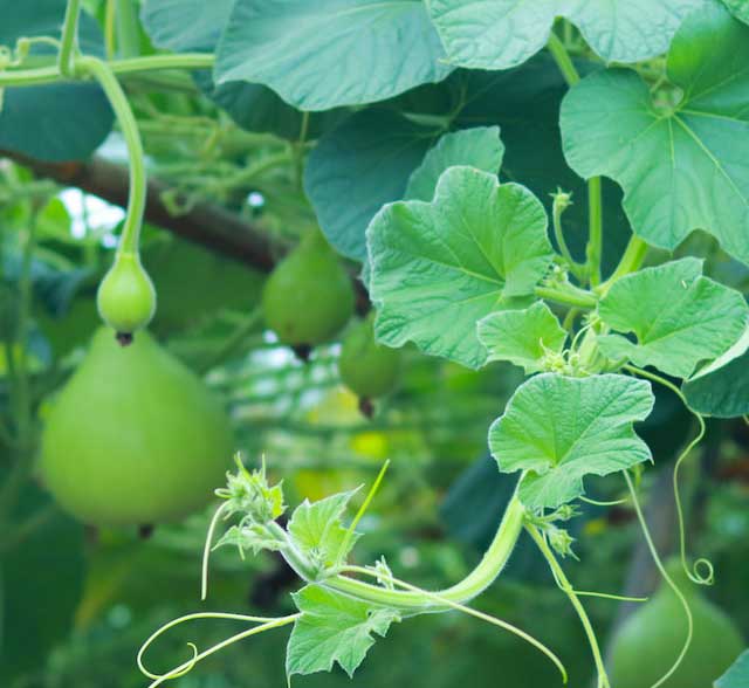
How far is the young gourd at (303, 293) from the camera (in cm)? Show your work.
Endpoints: (267, 326), (344, 262)
Real span ≈ 7.8 cm
Span in pixels = √((344 − 267)² + (326 − 262)²) = 100 px
Focal length ≈ 2160 px
Depth = focal length × real span ÷ span in pixels = 2160 × 7.8 ÷ 100 = 168.5 cm
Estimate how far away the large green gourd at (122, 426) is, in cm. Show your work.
Endpoints: (143, 331), (143, 525)
Real span ≈ 15.3 cm
Span in pixels = 525 − 331 = 194 px
Depth = focal length × real span ÷ span in pixels = 2160 × 15.3 ÷ 194 = 170.4 cm
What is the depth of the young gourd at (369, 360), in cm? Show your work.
Endpoints: (370, 315), (368, 418)
Real span ≈ 8.2 cm
Span in pixels = √((370 − 368)² + (418 − 315)²) = 103 px
Depth = focal length × real span ÷ span in pixels = 2160 × 8.2 ÷ 103 = 172.0 cm
